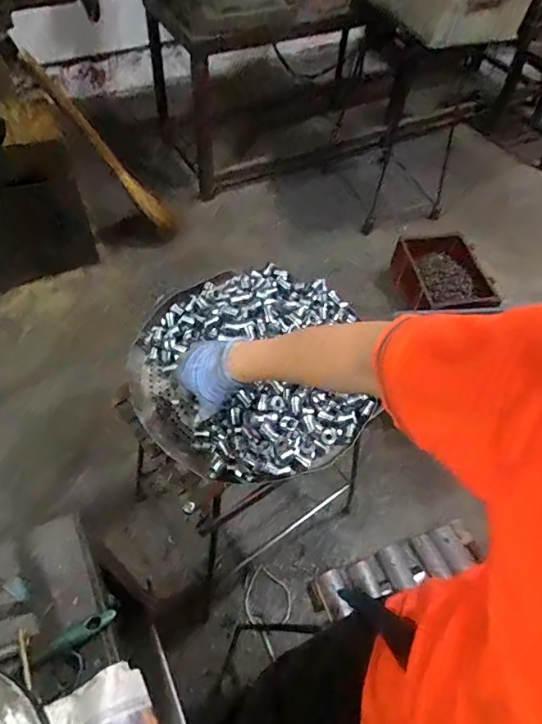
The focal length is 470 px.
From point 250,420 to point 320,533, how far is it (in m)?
0.75

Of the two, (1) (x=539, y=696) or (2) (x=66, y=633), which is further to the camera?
(2) (x=66, y=633)

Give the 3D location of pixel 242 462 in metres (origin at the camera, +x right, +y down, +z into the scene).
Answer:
(-0.040, 0.140, 0.652)

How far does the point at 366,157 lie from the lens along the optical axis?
209.2 cm

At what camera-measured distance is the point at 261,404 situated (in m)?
0.67

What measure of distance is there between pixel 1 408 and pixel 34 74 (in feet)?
3.01

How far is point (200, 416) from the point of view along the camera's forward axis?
653 mm

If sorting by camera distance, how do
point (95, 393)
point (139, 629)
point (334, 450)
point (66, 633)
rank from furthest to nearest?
point (95, 393)
point (139, 629)
point (334, 450)
point (66, 633)

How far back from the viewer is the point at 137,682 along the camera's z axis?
0.49 m

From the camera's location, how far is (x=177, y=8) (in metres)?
1.77

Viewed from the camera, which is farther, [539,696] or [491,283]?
[491,283]

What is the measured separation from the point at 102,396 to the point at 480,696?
4.735 ft

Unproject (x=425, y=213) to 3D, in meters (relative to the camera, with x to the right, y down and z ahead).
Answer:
(0.680, -0.652, 2.129)

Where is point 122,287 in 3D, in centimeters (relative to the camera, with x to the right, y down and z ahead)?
(-56.9, -28.4, 180.3)

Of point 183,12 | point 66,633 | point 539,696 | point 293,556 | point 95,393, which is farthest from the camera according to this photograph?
point 183,12

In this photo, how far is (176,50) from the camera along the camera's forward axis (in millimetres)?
1925

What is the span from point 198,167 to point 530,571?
2152 mm

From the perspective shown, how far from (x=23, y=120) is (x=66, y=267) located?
50.6 centimetres

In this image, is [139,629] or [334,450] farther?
[139,629]

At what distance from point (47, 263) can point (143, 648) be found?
1.33 meters

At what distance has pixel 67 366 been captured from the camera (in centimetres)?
150.0

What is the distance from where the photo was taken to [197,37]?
6.110 feet

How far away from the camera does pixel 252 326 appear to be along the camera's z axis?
2.345ft
